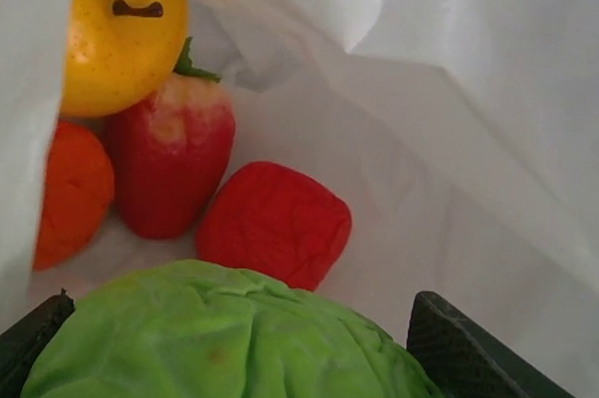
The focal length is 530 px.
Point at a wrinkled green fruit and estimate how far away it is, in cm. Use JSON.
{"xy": [190, 359], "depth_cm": 6.9}
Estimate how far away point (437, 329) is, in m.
0.081
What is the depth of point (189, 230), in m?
0.238
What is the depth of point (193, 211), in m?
0.224
